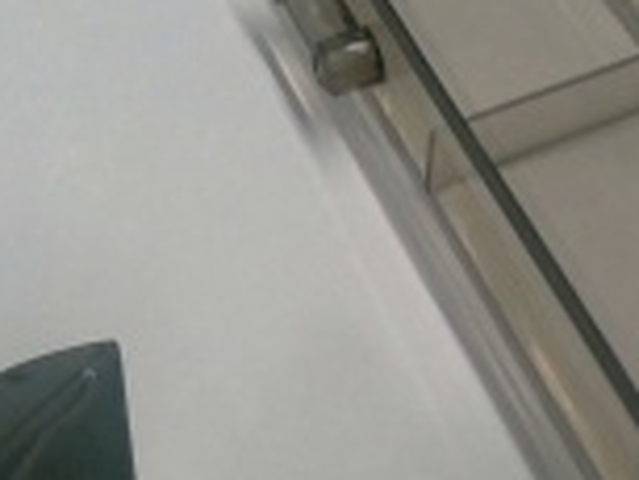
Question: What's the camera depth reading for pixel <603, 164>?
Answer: Around 179 mm.

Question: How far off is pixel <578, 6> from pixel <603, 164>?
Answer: Around 43 mm.

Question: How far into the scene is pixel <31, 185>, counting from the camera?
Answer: Around 178 mm.

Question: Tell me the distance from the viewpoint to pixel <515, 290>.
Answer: Around 165 mm.

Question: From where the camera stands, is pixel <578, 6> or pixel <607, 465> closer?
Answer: Pixel <607, 465>.

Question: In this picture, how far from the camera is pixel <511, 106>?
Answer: Around 186 mm.

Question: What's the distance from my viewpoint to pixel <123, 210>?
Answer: Around 175 mm.

